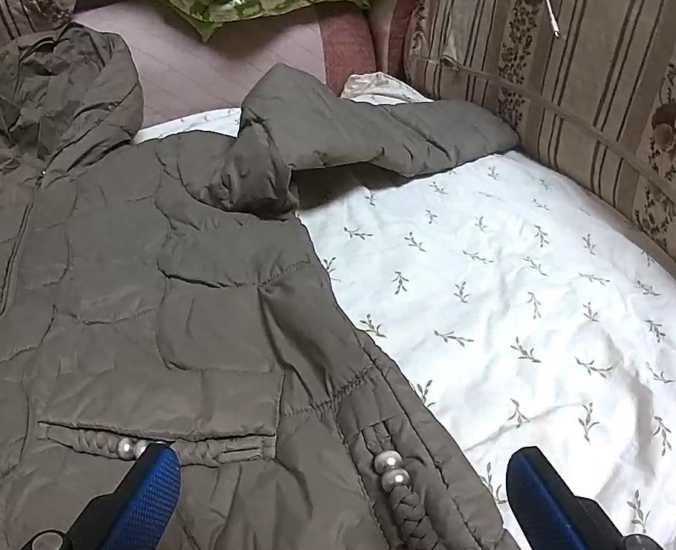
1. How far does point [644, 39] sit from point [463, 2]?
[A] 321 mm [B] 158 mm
[A] 321 mm
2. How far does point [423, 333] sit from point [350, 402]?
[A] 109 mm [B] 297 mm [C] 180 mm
[A] 109 mm
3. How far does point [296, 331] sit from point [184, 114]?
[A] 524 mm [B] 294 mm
[A] 524 mm
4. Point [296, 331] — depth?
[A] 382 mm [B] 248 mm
[B] 248 mm
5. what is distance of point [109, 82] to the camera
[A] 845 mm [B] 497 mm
[B] 497 mm
